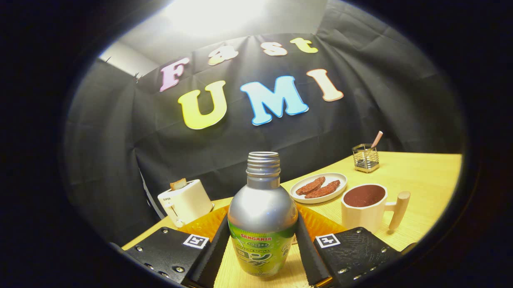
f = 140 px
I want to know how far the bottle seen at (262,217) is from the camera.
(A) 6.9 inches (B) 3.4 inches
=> (B) 3.4 inches
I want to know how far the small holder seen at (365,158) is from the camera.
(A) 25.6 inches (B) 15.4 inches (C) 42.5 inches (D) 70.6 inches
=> (B) 15.4 inches
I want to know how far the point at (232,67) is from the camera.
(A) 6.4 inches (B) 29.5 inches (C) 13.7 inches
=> (B) 29.5 inches
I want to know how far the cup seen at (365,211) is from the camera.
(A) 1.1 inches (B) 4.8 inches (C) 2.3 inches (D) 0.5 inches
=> (B) 4.8 inches
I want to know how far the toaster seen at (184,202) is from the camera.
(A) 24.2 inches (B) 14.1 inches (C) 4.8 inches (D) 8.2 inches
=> (B) 14.1 inches
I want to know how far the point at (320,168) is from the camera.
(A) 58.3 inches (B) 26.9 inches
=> (B) 26.9 inches
